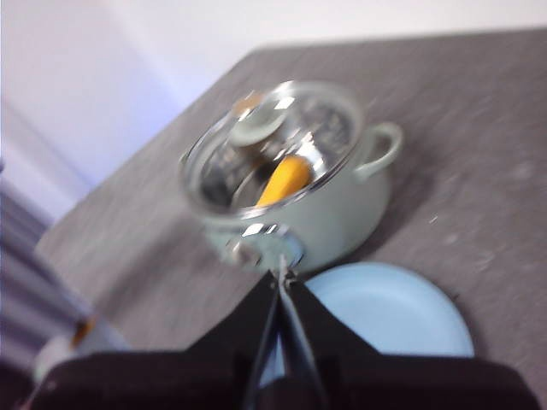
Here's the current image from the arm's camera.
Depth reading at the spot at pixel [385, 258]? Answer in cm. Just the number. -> 45.5
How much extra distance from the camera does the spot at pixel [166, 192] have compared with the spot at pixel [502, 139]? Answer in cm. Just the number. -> 23.2
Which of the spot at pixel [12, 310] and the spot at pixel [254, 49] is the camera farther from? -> spot at pixel [12, 310]
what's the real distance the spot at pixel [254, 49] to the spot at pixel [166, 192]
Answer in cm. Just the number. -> 58.7
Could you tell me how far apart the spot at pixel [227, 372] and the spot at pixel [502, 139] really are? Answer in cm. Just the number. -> 55.6
